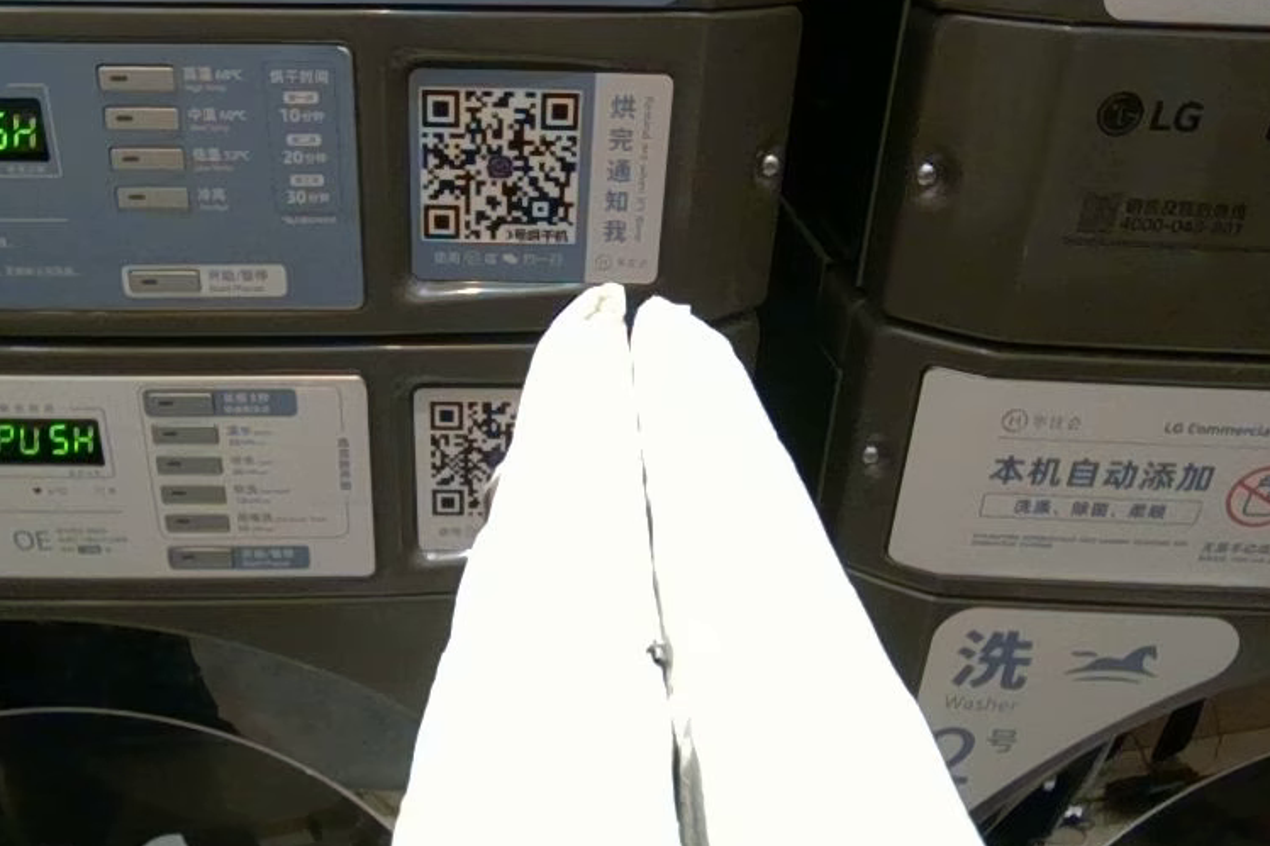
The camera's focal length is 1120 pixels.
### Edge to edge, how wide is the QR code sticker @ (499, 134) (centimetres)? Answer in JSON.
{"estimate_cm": 6.3}

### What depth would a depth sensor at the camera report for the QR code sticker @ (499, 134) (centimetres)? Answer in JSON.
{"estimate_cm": 42.9}

